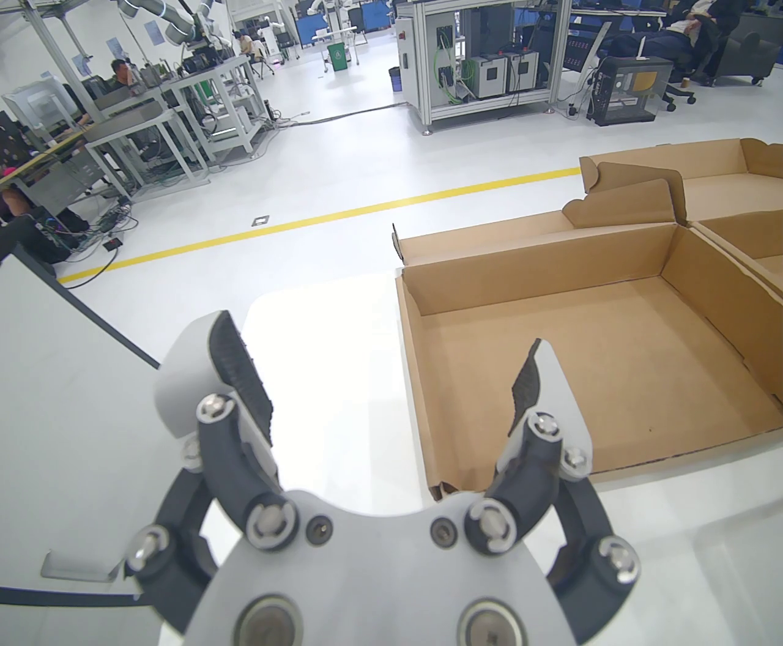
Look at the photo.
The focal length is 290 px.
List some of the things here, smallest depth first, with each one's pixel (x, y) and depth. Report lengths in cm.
- open cardboard box: [666, 345], 27.8 cm
- metal equipment rack: [239, 68], 336.9 cm
- green trash bin: [336, 50], 495.2 cm
- black office chair: [285, 41], 552.8 cm

